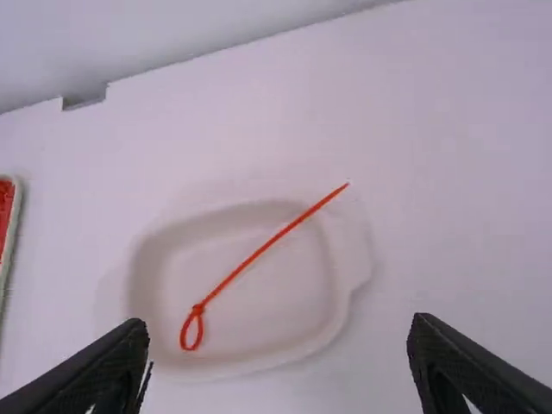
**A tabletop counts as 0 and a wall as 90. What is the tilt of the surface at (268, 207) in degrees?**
Around 66°.

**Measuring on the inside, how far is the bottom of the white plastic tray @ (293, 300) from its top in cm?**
Around 3.9 centimetres.

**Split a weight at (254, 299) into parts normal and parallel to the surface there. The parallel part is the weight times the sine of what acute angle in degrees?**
Around 1°.

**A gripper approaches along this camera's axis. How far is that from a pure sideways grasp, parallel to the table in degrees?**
Around 64°.

